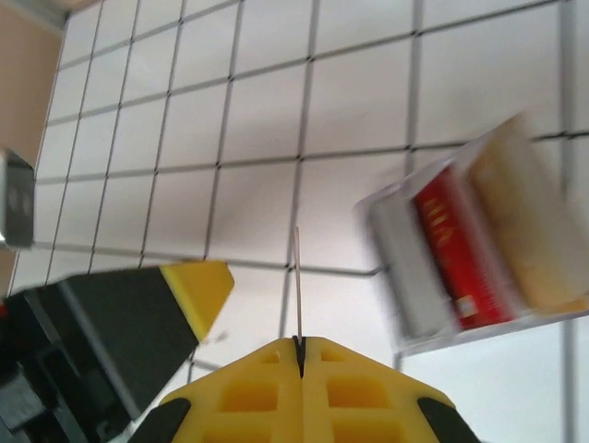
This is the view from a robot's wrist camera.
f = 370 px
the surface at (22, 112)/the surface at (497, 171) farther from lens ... the surface at (22, 112)
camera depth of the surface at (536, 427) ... 0.214 meters
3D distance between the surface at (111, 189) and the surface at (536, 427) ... 0.496 meters
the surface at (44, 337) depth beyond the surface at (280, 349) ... 0.053 meters
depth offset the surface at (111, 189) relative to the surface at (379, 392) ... 0.410 meters
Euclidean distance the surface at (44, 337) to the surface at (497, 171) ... 0.221 meters
